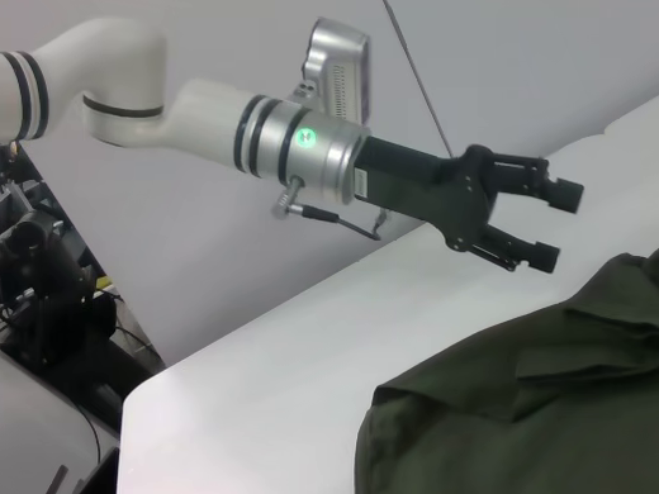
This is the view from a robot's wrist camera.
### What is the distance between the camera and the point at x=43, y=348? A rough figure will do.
1588 millimetres

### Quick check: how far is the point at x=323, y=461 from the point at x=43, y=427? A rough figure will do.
1222 millimetres

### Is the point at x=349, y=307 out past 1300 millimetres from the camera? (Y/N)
N

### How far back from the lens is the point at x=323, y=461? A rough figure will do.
547 millimetres

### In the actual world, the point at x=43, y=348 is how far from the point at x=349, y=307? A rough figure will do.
1031 millimetres

